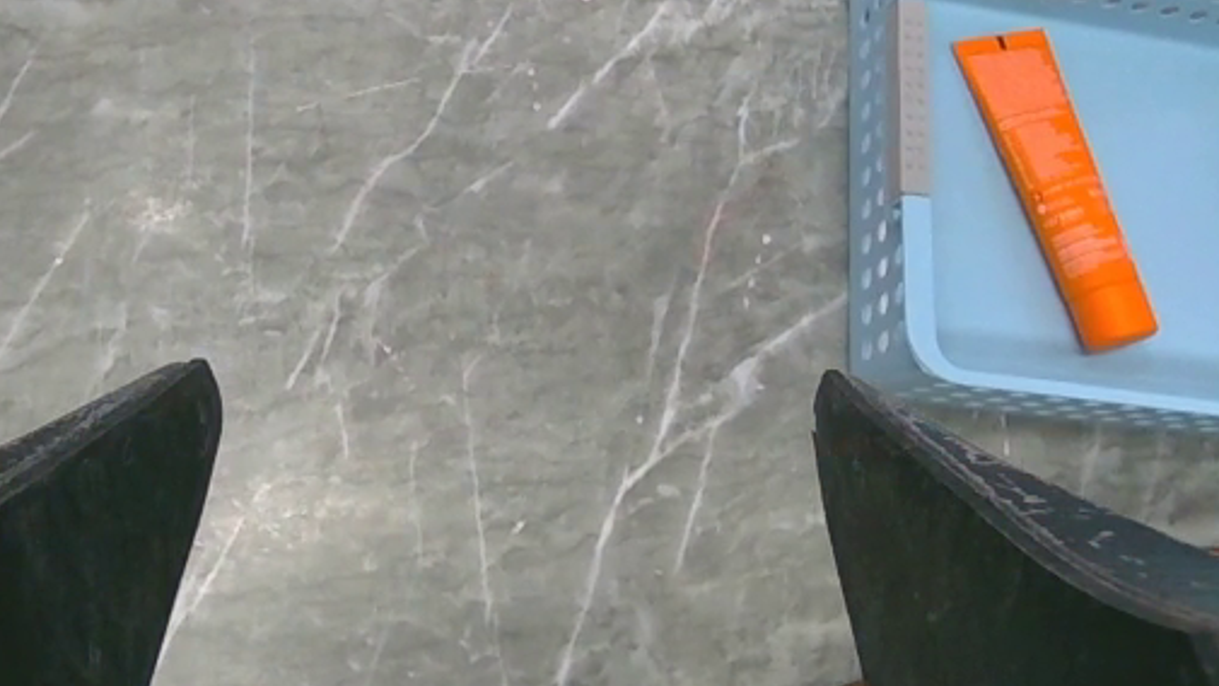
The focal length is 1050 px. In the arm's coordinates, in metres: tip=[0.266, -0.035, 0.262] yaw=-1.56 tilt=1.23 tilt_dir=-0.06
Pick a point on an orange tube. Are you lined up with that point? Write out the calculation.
Orange tube: pixel (1007, 64)
Where the gripper would land if it went straight down: (418, 537)
Offset right in the picture ≈ 0.253 m
Offset up in the picture ≈ 0.211 m
Picture right, in the arm's axes = (cos(yaw), sin(yaw)) = (cos(-1.56), sin(-1.56)) = (0.011, -1.000)
Picture up, in the arm's axes = (-sin(yaw), cos(yaw)) = (1.000, 0.011)
Move = offset right × picture right + offset up × picture up = 0.253 × (0.011, -1.000) + 0.211 × (1.000, 0.011) = (0.214, -0.251) m
New position = tip + move = (0.266, -0.035) + (0.214, -0.251) = (0.480, -0.286) m
Distance to move = √(0.214² + (-0.251)²) = 0.330 m
Lined up (within 0.02 m)? 0.330 ≥ 0.02, so no
